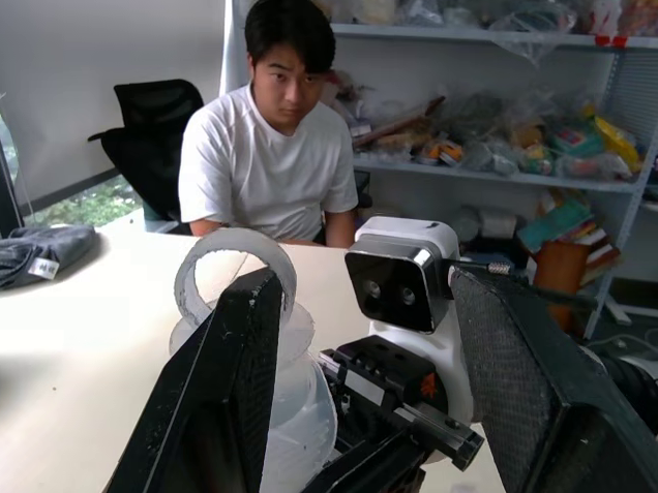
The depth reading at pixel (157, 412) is 6 centimetres.
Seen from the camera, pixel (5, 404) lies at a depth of 39 centimetres.
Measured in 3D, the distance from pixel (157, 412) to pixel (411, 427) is 12 centimetres.
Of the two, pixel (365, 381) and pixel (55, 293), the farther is pixel (55, 293).
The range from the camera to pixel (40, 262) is 58 centimetres.
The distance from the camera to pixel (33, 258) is 58 centimetres.
